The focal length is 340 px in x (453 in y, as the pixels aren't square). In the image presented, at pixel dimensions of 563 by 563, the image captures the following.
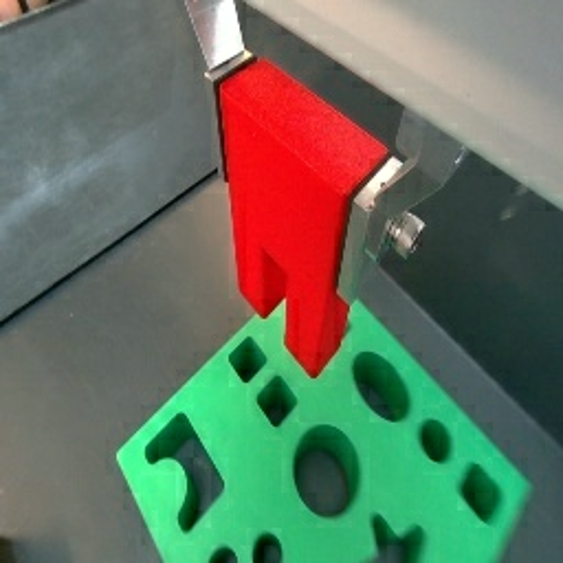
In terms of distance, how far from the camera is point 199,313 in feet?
1.265

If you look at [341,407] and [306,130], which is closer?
[306,130]

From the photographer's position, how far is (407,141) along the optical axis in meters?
0.098

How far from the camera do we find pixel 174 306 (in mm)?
389

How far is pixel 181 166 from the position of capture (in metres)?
0.462

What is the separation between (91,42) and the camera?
0.414 m

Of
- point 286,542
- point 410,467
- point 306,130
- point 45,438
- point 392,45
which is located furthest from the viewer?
point 45,438

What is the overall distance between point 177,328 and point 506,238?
1.085ft

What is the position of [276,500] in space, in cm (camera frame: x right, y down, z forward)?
(0.1, 12.3, 25.6)

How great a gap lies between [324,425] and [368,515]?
0.058 metres

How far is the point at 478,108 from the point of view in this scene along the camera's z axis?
0.218 ft

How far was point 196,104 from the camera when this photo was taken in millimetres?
472

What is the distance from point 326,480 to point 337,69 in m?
0.322

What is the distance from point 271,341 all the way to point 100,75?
331 mm

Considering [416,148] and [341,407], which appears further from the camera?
[341,407]

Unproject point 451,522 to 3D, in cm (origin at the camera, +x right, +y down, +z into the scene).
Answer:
(13.0, 13.3, 24.9)

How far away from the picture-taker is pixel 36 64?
1.277ft

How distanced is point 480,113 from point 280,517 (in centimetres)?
24.3

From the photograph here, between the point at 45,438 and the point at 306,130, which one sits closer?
the point at 306,130

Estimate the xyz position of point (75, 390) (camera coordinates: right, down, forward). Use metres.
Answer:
(-0.202, 0.083, 0.345)

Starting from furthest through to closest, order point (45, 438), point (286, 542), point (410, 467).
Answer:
1. point (45, 438)
2. point (410, 467)
3. point (286, 542)

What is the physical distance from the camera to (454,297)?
1.172 feet

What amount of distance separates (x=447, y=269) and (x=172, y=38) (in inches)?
16.06
